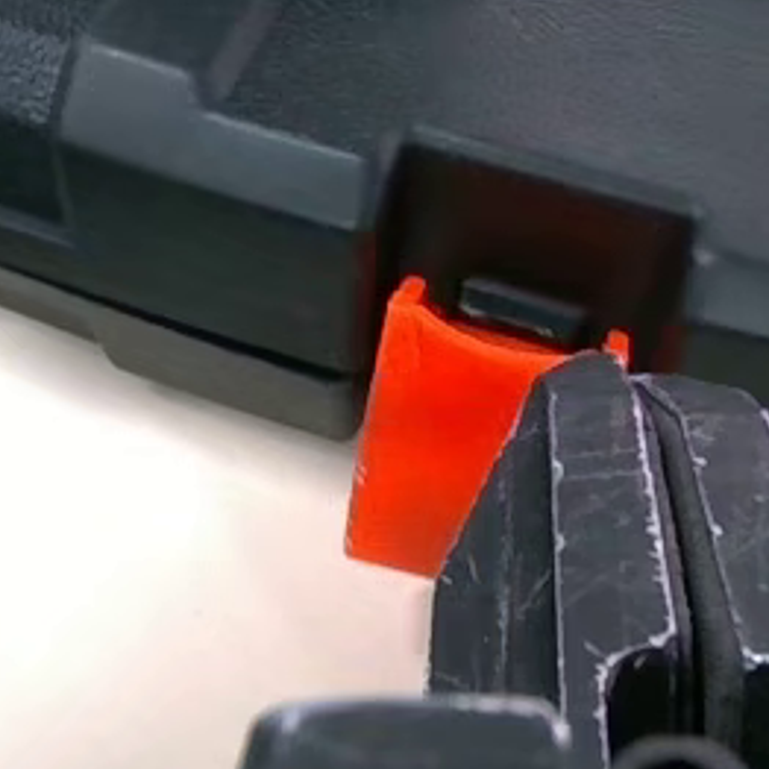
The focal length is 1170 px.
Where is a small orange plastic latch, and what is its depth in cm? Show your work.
Pixel: (450, 388)
Edge pixels: (365, 558), (479, 330)
Size in pixels = √((479 - 365)² + (558 - 330)²) = 255 px
Physical size ≈ 2.9 cm
Distance = focal length × physical size / size in pixels = 1170 × 2.9 / 255 = 13.3 cm
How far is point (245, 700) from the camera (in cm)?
15.8
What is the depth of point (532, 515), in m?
0.07
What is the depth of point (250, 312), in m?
0.15
